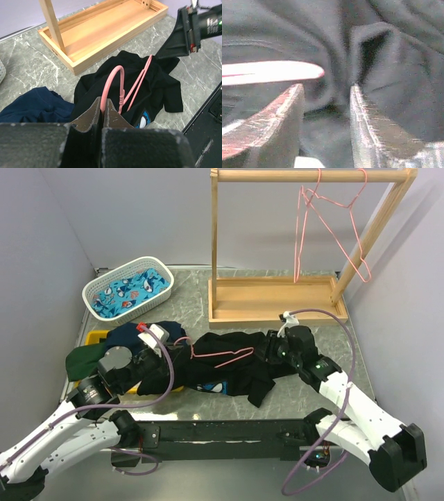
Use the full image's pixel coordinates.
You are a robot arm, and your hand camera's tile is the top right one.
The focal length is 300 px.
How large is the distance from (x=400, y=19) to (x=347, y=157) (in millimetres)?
110

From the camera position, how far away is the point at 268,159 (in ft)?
0.25

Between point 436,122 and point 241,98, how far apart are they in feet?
0.47

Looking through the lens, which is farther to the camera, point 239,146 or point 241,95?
point 241,95

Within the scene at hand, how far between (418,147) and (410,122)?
0.458 feet

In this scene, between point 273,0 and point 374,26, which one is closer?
point 374,26

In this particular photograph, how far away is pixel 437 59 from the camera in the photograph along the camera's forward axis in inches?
8.40

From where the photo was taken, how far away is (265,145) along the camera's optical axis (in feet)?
0.26

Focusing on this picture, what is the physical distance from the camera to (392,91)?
0.670 feet

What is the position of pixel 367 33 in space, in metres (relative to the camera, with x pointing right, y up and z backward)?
(0.023, 0.034, -0.195)

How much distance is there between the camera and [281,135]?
9.1 cm

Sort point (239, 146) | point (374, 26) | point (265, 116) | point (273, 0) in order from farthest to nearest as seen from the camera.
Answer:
1. point (273, 0)
2. point (374, 26)
3. point (265, 116)
4. point (239, 146)

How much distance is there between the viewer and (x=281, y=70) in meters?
0.21

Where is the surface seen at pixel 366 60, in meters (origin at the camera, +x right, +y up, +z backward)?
(0.023, 0.017, -0.203)

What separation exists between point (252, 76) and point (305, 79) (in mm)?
42

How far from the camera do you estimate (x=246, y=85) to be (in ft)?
0.72

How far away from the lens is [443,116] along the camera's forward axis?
0.21 meters
